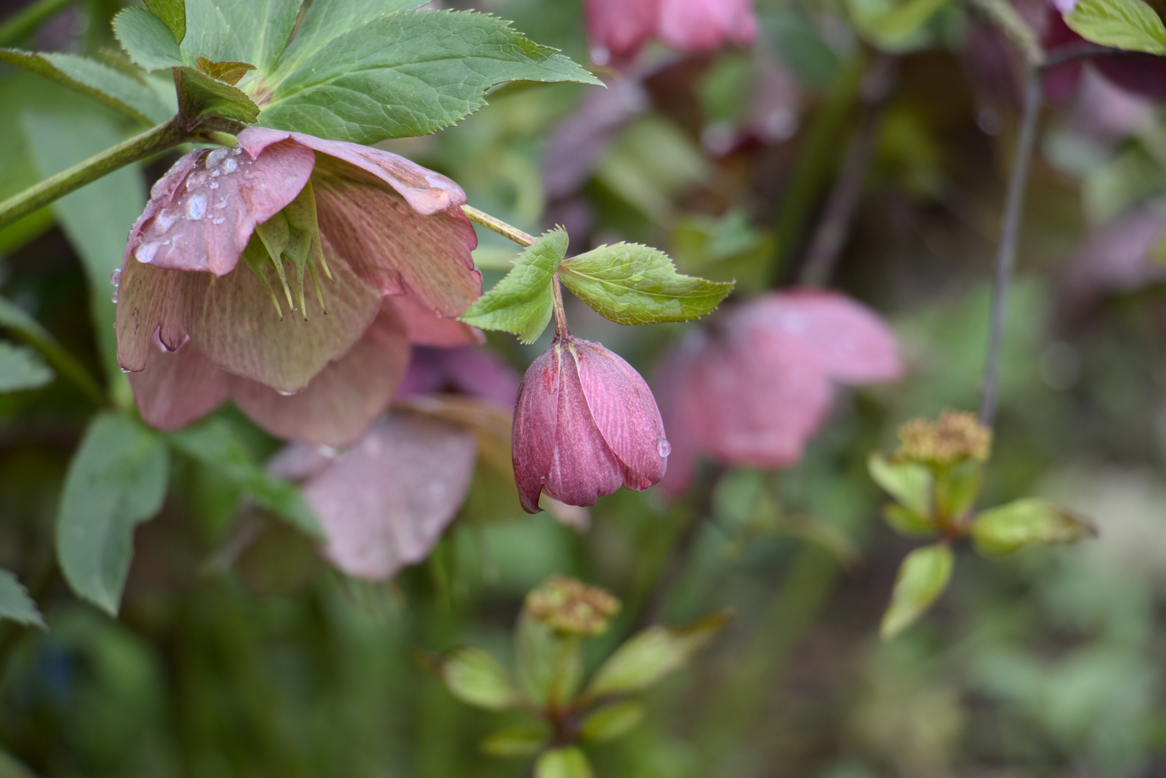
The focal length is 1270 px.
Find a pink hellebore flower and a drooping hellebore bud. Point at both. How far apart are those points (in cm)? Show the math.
Pink hellebore flower: pixel (283, 250), depth ≈ 19.7 cm
Drooping hellebore bud: pixel (586, 426), depth ≈ 19.1 cm
Difference in the image plane ≈ 5.4 cm
Depth difference = 19.7 − 19.1 = 0.6 cm
Straight-line distance = √(difference in the image plane² + depth difference²) = √(5.4² + 0.6²) = 5.4 cm
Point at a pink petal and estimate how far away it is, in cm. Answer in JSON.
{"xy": [278, 339], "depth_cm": 21.4}
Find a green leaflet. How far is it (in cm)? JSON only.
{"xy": [409, 76], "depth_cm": 19.7}
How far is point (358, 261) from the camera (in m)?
0.214
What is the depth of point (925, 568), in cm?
24.2
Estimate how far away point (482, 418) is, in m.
0.270
